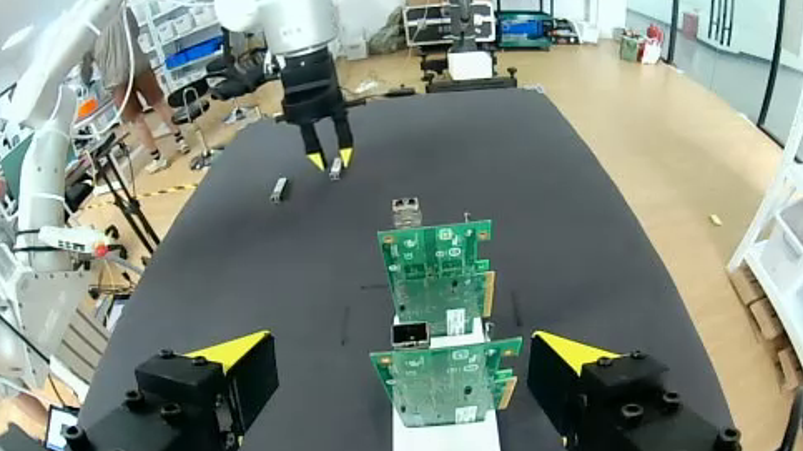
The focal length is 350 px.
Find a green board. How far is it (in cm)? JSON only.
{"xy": [434, 268], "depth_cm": 21.3}
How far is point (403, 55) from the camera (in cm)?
315.8
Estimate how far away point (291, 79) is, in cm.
40.9
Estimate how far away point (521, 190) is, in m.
0.443
